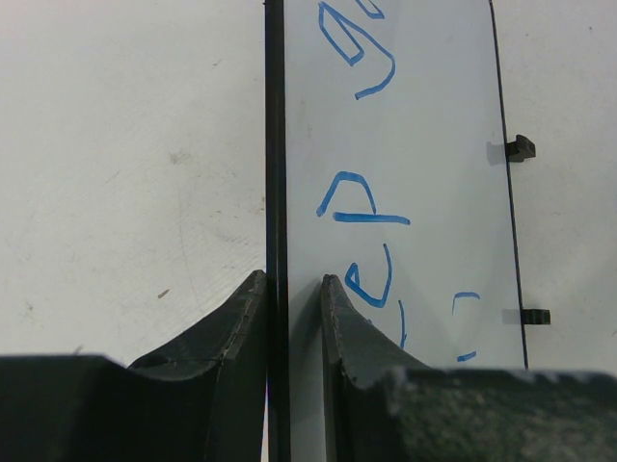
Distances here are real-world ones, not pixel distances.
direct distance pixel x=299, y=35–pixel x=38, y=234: 35.0 centimetres
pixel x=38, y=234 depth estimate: 38.8 centimetres
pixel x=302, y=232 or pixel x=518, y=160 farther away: pixel x=518, y=160
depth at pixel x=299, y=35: 15.5 centimetres
